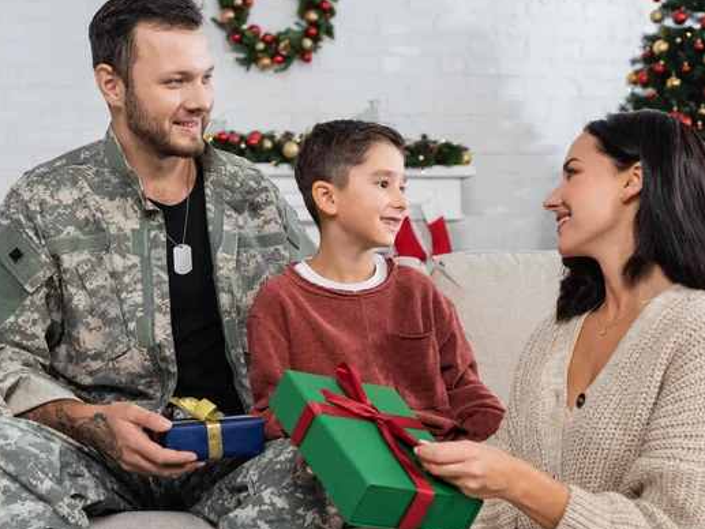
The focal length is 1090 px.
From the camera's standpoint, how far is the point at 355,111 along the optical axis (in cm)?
528

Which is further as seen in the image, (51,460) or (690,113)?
(690,113)

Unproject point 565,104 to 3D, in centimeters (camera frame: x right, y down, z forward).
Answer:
(112, -84, 570)

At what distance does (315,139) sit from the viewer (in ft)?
7.53

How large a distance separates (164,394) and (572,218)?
37.7 inches

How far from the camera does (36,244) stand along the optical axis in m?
2.26

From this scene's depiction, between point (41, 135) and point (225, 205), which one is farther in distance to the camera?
point (41, 135)

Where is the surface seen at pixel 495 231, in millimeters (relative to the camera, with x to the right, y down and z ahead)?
(744, -174, 5624)

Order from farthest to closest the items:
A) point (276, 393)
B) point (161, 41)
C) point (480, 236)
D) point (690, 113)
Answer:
point (480, 236) > point (690, 113) > point (161, 41) > point (276, 393)

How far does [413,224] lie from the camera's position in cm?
516

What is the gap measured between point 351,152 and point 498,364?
2.90 feet

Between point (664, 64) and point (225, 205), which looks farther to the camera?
point (664, 64)

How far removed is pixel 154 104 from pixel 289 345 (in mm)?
628

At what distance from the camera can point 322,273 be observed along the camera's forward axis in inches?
87.3

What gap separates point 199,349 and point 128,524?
0.44 metres

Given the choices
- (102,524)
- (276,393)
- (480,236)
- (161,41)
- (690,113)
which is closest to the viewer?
(276,393)

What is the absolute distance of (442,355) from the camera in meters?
2.23

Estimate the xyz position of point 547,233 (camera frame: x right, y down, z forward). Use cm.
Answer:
(104, -16, 574)

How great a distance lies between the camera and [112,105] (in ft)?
7.96

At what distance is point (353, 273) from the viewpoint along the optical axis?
2211 mm

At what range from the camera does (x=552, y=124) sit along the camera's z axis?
569 centimetres

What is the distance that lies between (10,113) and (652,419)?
3.85 meters

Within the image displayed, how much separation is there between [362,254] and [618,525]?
0.88m
